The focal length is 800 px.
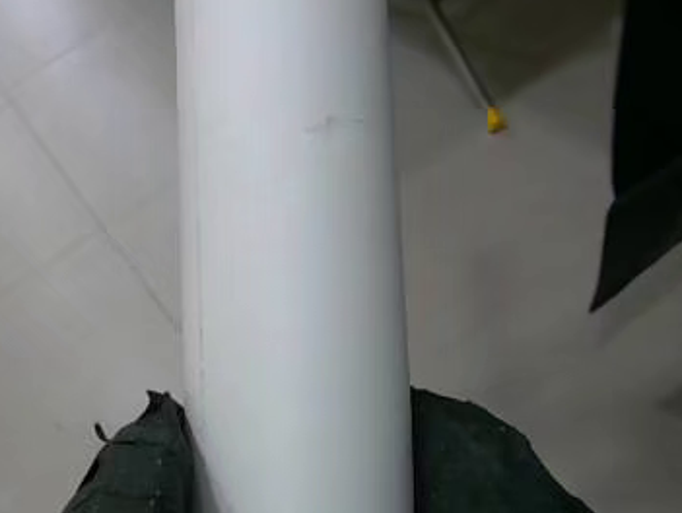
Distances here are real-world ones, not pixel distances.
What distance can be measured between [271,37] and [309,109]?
0.011 meters

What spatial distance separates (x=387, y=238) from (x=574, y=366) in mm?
821

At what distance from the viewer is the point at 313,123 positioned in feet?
0.314

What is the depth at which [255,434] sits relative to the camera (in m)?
0.083

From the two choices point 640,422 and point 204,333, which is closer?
point 204,333

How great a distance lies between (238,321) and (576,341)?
84.8 centimetres

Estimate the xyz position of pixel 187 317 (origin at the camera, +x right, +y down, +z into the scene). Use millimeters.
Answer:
(-19, 7, 95)

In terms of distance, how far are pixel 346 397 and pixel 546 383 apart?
0.820 metres

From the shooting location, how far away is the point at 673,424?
0.833 meters

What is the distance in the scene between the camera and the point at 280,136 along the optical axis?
0.310 feet

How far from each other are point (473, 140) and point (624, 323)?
326 mm

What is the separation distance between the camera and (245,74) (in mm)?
98

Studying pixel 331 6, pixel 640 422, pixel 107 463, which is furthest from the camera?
pixel 640 422

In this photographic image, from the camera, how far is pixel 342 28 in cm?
10.1

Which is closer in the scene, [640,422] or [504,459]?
[504,459]

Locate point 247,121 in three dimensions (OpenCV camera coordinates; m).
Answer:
(-0.011, -0.016, 0.096)

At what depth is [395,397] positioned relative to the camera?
0.294 feet

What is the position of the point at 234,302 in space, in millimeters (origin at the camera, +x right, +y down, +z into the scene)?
(-12, 5, 89)

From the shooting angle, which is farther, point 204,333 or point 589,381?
point 589,381

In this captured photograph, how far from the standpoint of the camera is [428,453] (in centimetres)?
8.8

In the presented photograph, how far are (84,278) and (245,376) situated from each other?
110.6cm

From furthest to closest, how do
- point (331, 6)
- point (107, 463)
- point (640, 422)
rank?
point (640, 422) → point (331, 6) → point (107, 463)

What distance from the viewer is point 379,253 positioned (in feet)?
0.313
